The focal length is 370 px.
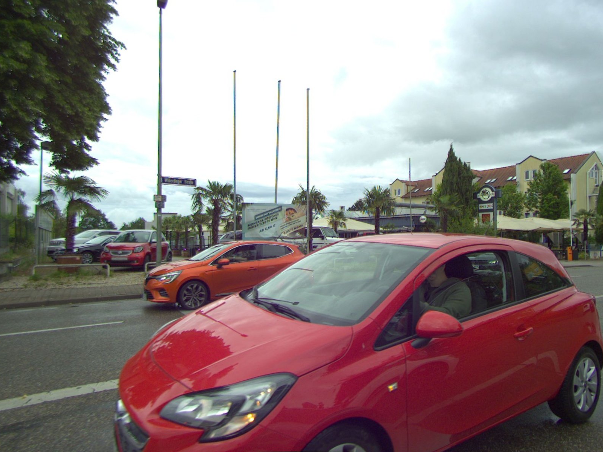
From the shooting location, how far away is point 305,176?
52.1 feet

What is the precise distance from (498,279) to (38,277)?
11.9 metres

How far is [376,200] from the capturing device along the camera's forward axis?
18735 mm

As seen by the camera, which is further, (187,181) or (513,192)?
(513,192)

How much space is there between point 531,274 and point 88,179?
42.4ft

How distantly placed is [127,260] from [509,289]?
43.4 ft

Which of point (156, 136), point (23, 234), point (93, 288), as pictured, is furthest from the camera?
point (23, 234)

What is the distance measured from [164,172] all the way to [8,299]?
5.40 metres

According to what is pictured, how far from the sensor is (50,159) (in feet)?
53.6

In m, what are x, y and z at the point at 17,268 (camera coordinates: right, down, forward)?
(-9.58, 1.38, 12.43)

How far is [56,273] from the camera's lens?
36.8 ft

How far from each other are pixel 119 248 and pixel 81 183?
2520 mm

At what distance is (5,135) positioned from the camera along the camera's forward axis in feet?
54.2

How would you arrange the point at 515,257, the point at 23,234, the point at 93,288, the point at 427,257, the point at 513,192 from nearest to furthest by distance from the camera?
1. the point at 427,257
2. the point at 515,257
3. the point at 93,288
4. the point at 23,234
5. the point at 513,192

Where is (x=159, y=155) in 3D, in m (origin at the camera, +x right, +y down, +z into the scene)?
(-4.61, -2.20, 12.02)

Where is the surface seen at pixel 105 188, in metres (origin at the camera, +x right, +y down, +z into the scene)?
(-6.57, -1.20, 12.44)

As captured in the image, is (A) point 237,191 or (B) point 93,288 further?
(A) point 237,191

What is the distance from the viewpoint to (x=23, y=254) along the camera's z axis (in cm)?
1489

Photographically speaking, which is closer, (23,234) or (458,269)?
(458,269)

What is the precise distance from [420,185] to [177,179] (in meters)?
71.3

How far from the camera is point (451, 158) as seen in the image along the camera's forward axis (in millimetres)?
25100

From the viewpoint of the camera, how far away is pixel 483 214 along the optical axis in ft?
74.8

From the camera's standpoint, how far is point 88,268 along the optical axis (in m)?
12.5
